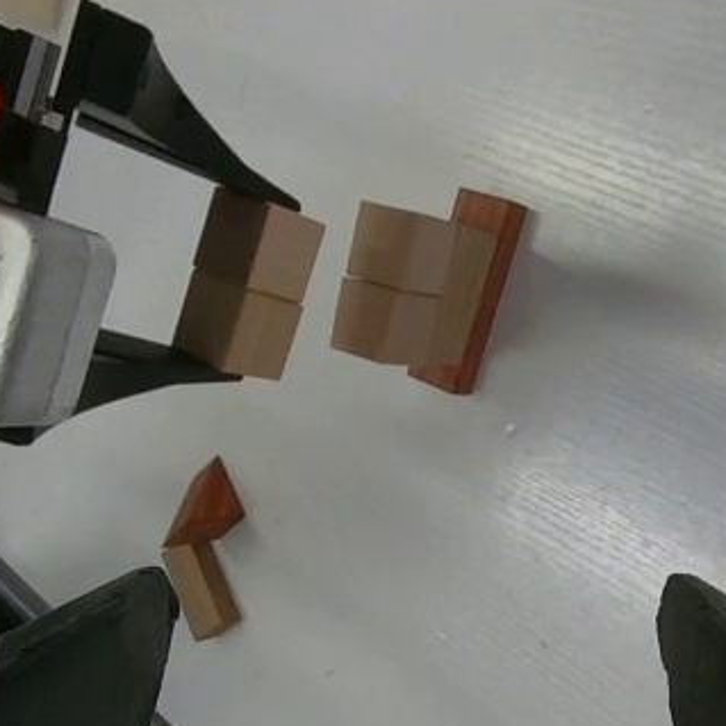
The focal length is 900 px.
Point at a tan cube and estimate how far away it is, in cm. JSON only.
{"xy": [256, 244], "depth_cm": 30.2}
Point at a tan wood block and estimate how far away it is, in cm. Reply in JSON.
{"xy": [194, 570], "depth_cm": 52.7}
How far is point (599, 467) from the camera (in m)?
0.39
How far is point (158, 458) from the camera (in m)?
0.56
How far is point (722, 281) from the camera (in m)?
0.35
